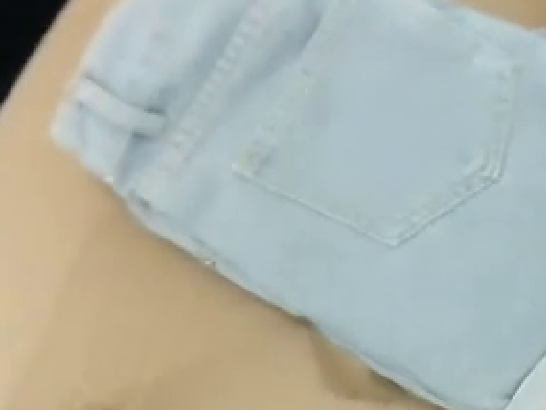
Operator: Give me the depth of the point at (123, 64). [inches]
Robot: 14.1in
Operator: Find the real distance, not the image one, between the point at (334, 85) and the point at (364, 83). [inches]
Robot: 0.6in
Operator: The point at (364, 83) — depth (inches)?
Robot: 13.8in
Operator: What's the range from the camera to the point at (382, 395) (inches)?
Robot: 14.7in
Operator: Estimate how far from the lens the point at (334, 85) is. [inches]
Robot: 13.8in
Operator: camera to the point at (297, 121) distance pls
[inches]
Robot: 13.8in
